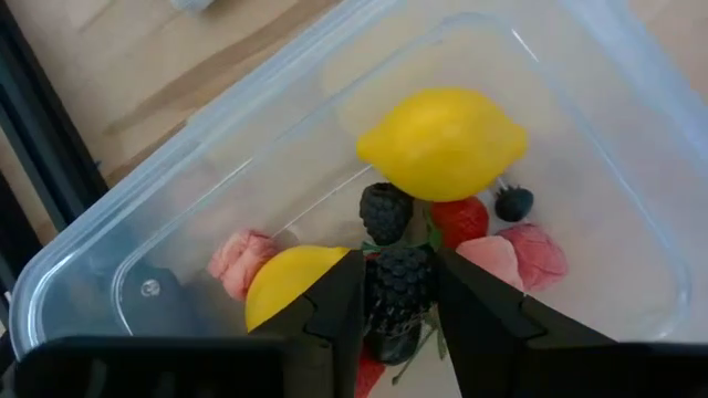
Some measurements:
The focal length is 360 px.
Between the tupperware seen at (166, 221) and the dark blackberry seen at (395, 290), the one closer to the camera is the dark blackberry.
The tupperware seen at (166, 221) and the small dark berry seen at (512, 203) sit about 0.17 m from each other.
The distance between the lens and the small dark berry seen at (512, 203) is 0.15 m.
